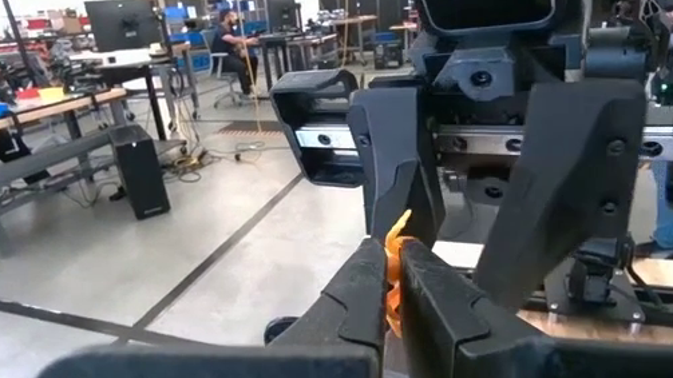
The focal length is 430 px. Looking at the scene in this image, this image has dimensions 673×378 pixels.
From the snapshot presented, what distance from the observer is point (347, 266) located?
87 mm

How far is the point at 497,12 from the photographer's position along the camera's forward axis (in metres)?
0.144

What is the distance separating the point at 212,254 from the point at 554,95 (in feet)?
8.917

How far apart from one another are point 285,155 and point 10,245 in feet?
7.491

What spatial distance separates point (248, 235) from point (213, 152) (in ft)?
6.475

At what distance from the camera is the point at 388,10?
5574mm

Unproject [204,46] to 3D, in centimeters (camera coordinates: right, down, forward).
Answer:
(-159.9, -173.2, 527.1)

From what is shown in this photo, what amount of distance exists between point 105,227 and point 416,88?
3465 millimetres

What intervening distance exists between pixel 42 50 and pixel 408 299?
4538 mm

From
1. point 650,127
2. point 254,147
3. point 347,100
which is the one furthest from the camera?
point 254,147

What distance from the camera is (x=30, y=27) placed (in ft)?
13.768

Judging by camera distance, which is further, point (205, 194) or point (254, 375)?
point (205, 194)

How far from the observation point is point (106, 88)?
3484 mm

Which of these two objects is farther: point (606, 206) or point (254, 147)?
point (254, 147)

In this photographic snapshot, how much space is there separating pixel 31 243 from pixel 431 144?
357.3 cm

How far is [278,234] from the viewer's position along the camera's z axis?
283.2cm

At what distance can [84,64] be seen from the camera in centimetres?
355.2

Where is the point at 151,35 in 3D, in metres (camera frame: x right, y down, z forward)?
(-1.623, -1.355, 3.842)

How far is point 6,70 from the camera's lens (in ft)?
10.823

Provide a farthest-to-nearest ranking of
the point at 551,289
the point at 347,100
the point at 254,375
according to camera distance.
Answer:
the point at 551,289 > the point at 347,100 > the point at 254,375

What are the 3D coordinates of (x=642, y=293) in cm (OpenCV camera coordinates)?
(46.0, 15.7, 62.9)

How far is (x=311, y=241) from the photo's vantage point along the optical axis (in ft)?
8.848

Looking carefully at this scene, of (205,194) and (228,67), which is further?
(228,67)
